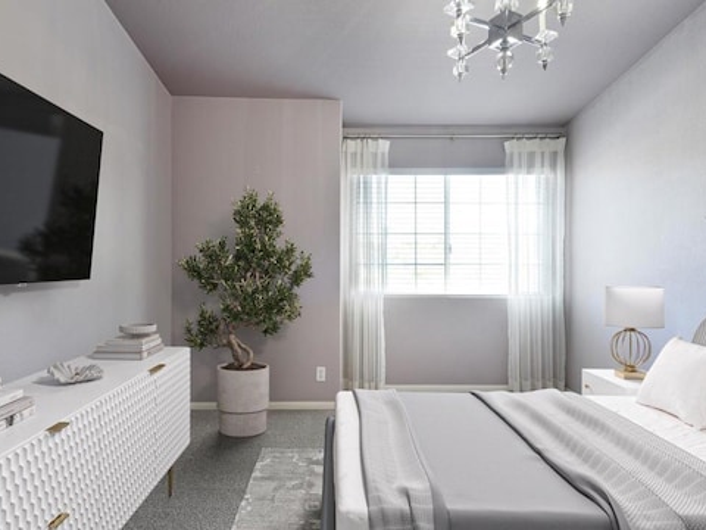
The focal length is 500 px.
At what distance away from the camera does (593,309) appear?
4.49 meters

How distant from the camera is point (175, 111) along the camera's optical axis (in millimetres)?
4185

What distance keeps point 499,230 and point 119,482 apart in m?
4.12

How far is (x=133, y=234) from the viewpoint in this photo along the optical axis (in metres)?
3.29

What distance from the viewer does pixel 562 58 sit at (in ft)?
11.7

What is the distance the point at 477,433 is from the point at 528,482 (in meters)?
0.47

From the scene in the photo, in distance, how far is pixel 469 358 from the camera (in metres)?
5.00

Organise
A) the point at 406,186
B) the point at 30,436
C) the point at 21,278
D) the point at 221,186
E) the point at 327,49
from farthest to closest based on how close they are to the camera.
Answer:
1. the point at 406,186
2. the point at 221,186
3. the point at 327,49
4. the point at 21,278
5. the point at 30,436

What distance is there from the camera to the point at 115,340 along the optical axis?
2424 mm

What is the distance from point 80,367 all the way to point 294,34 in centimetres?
234

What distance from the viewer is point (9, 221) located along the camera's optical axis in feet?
5.68

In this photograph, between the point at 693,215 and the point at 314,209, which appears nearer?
the point at 693,215

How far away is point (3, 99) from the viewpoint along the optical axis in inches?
65.6

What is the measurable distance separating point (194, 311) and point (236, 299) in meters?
0.70

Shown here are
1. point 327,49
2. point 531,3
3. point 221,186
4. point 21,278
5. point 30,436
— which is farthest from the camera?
point 221,186

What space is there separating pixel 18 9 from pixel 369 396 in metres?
2.32

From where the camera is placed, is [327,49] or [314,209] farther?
[314,209]

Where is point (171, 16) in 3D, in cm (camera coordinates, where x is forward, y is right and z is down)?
(292, -109, -148)

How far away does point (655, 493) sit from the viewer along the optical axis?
4.94ft

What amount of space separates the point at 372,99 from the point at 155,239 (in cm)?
214

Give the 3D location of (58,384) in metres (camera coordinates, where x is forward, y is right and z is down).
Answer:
(1.87, -1.15, 0.47)

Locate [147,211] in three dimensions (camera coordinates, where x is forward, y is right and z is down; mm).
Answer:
(3581, -1516, -396)

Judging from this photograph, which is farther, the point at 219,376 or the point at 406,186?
the point at 406,186
